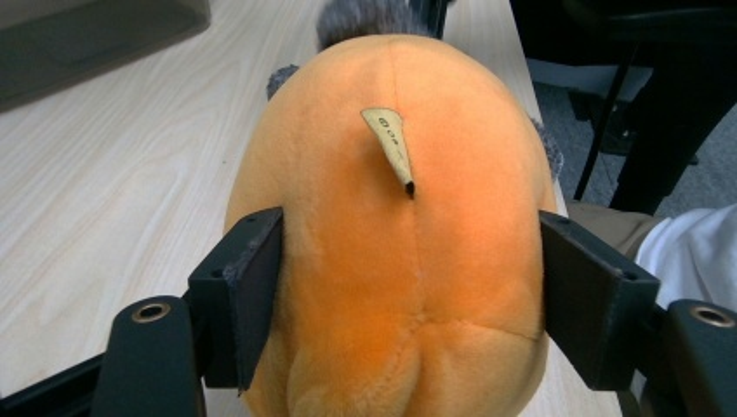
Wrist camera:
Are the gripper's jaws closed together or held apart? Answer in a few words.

Held apart, around the toy

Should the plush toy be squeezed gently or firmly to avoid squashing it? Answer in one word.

Gently

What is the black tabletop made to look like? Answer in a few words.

It's pale, not black; light wood

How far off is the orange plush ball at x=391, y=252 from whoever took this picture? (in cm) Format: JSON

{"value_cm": 7.4}

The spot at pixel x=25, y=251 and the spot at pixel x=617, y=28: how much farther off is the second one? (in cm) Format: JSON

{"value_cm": 10.2}

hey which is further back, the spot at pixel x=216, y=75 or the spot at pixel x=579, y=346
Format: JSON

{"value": "spot at pixel x=216, y=75"}

